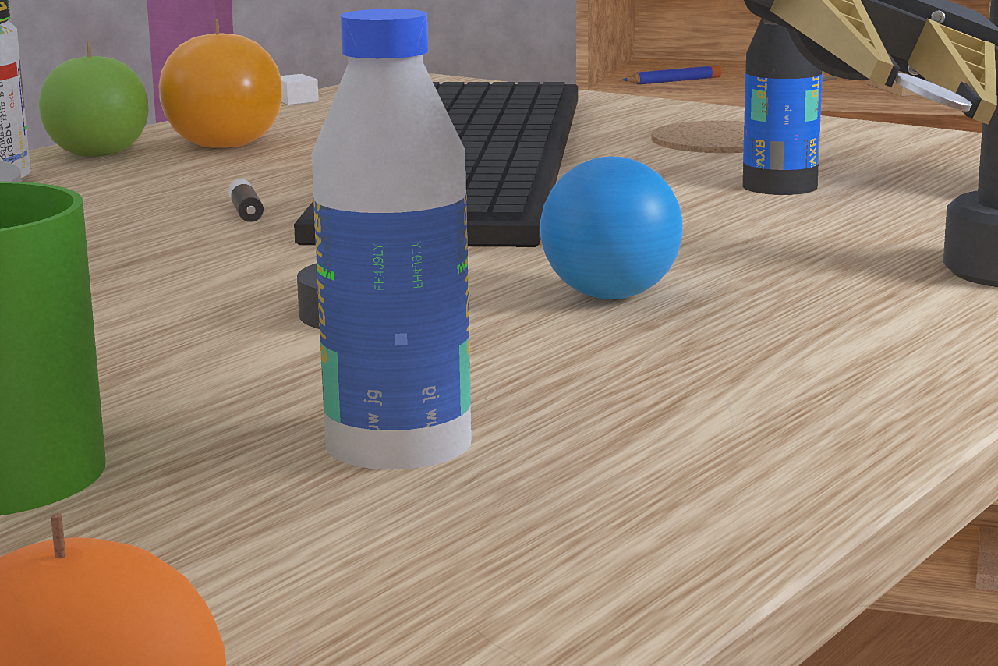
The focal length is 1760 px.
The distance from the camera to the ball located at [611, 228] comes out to 79.2 centimetres.
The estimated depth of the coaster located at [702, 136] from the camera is 117.9 centimetres.
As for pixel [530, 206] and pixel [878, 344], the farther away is pixel [530, 206].
